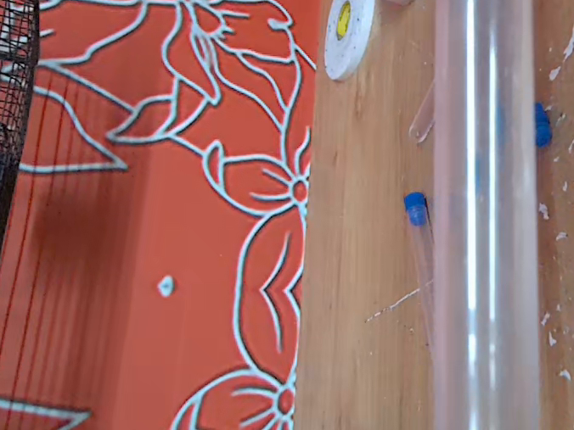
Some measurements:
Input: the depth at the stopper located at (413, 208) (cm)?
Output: 41 cm.
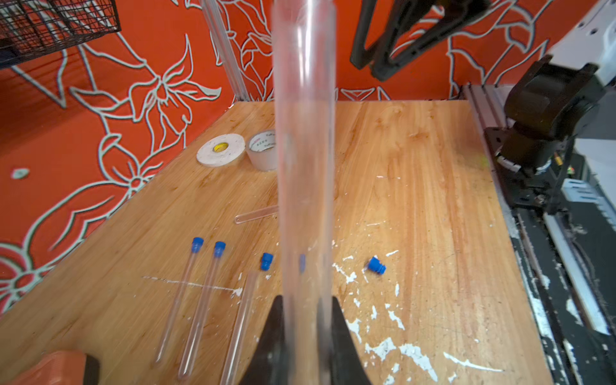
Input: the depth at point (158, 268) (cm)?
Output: 35 cm.
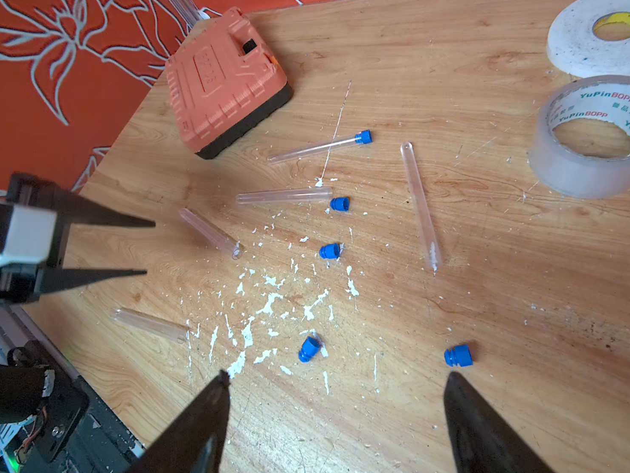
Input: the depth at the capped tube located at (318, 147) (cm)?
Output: 41 cm.
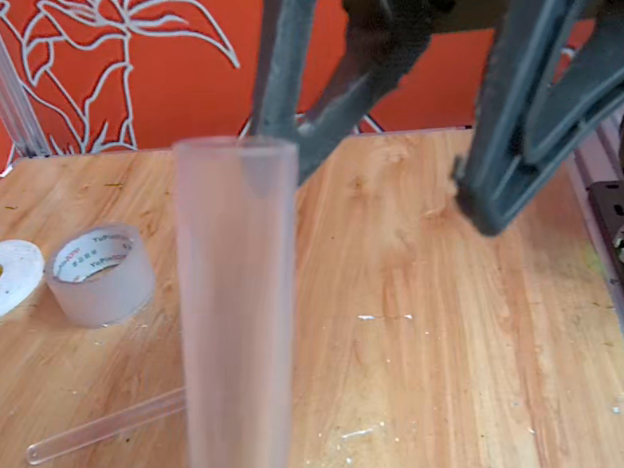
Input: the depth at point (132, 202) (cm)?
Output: 63 cm.
